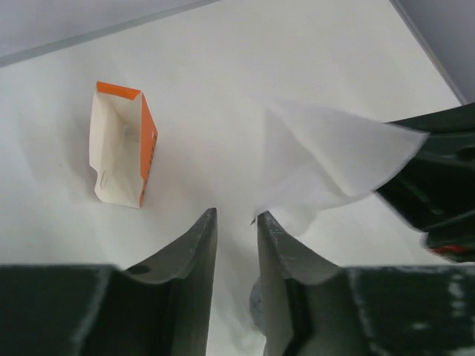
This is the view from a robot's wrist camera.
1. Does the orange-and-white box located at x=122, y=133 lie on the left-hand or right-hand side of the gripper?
Left.
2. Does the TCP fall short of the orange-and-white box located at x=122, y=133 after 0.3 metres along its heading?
No.
